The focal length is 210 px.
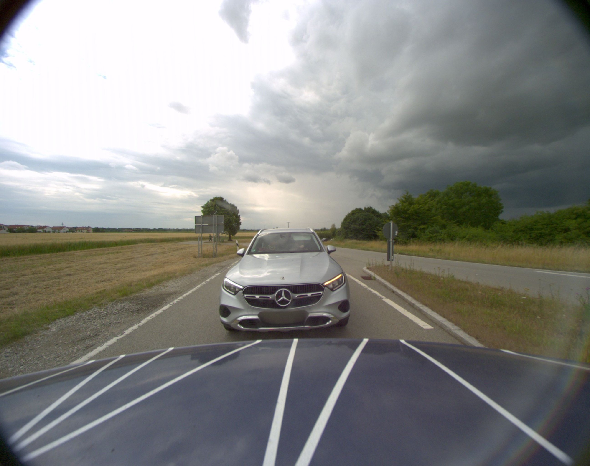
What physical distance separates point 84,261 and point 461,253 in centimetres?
2425

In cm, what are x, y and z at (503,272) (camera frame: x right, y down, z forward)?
(835, 152, 834)

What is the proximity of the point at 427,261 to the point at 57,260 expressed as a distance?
2320 centimetres

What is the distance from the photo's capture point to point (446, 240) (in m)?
20.8

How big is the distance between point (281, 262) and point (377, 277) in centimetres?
424

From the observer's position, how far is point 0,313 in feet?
15.3

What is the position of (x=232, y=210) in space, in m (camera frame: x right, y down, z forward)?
(-14.72, -5.67, 47.73)

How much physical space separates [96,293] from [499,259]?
18611 millimetres

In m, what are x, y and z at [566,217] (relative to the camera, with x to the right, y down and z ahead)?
(21.60, -1.42, 16.54)

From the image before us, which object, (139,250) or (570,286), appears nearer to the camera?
(570,286)

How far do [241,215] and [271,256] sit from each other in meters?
43.7

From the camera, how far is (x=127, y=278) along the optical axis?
8.42 m

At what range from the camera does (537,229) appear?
16954mm

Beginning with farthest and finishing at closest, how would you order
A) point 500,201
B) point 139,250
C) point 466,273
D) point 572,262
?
point 500,201 → point 139,250 → point 572,262 → point 466,273

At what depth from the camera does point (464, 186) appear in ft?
82.4

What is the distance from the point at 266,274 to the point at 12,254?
23.3 metres

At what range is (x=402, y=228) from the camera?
81.1 feet

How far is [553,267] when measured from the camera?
32.0ft

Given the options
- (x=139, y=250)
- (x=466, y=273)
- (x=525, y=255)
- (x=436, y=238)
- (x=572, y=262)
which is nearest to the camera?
(x=466, y=273)

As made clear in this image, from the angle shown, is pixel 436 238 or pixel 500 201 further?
pixel 500 201

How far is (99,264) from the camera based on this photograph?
12.0m

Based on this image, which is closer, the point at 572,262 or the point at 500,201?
the point at 572,262

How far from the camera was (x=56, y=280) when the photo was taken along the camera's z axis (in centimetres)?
812
